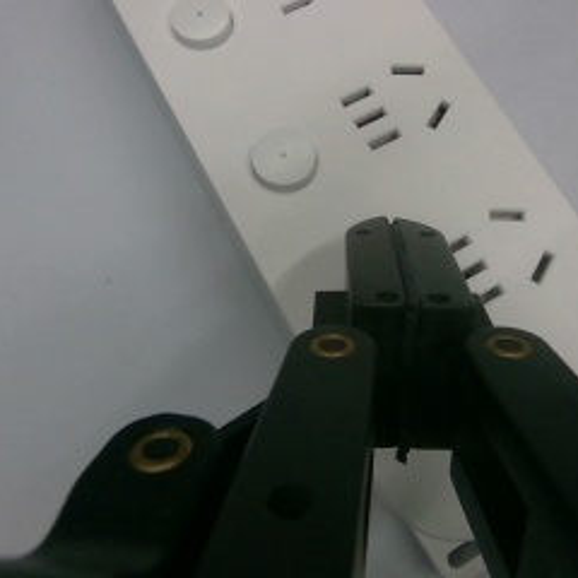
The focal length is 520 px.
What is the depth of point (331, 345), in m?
0.08
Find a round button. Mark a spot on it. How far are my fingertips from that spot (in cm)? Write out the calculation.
Where the fingertips would meet: pixel (400, 298), depth ≈ 11.2 cm
Round button: pixel (285, 157), depth ≈ 11.6 cm
Ahead = object depth - fingertip depth = 11.6 - 11.2 = 0.4 cm
Right of the fingertips ≈ -2.5 cm
Down from the fingertips ≈ -3.1 cm
Distance = √(ahead² + right² + down²) = √(0.4² + (-2.5)² + (-3.1)²) = 4.0 cm
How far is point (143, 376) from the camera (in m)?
0.13
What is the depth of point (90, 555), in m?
0.05
